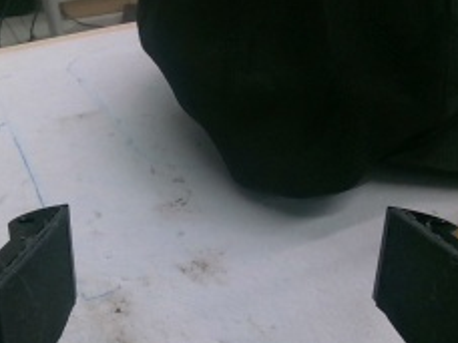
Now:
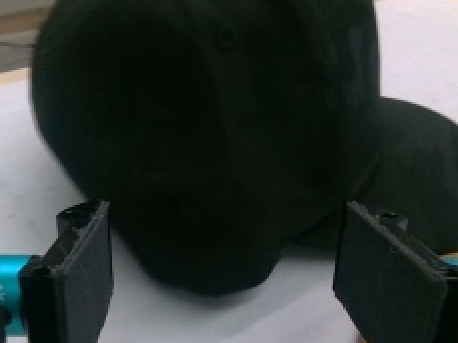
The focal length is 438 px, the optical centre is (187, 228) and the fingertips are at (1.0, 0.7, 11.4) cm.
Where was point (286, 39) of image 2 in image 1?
out of view
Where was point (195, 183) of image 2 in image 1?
[293, 84]
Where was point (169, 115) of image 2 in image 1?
[273, 18]
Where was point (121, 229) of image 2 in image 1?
[212, 133]
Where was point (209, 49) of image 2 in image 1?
out of view
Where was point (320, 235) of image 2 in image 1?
[411, 155]
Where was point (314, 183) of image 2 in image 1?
[410, 95]
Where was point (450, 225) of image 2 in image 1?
out of view
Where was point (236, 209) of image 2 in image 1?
[329, 112]
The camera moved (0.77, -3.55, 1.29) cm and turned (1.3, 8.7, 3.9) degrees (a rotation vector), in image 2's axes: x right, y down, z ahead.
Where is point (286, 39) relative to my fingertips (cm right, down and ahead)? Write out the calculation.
Same point in image 1: out of view, so can't triangulate
Depth by eye ≈ 14.2 cm
Right of the camera = (x - centre x) * depth / focal length = (286 - 187) * 14.2 / 438 = 3.2 cm
Down from the camera = (y - centre y) * depth / focal length = (39 - 228) * 14.2 / 438 = -6.1 cm
Offset = (right, down, depth) - fingertips = (3.2, -6.1, 14.2) - (1.0, 0.7, 11.4) = (2.2, -6.8, 2.8) cm
Would closing now pinch that exact spot? no
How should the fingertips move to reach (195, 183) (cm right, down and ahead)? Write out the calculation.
Same point in image 1: (293, 84)
Lens distortion: small
With the camera's turn undone = (293, 84) rotated by (-1.3, -8.7, -3.9) degrees = (215, 94)
Disparity in y = 94 - 183 = -89 px
Pixels from centre = 94 - 228 = -134 px
Depth = (focal length * move down - pixels from centre * move ahead) / disparity = (438 * (-3.55) - (-134) * 1.29) / (-89) = (-1554.9 - (-172.86)) / (-89) = -1382.04 / (-89) = 15.5 cm
Right of the camera = (x - centre x) * depth / focal length = (195 - 187) * 15.5 / 438 = 0.3 cm
Down from the camera = (y - centre y) * depth / focal length = (183 - 228) * 15.5 / 438 = -1.6 cm
Offset = (right, down, depth) - fingertips = (0.3, -1.6, 15.5) - (1.0, 0.7, 11.4) = (-0.7, -2.3, 4.1) cm
Would closing now pinch that exact spot? no
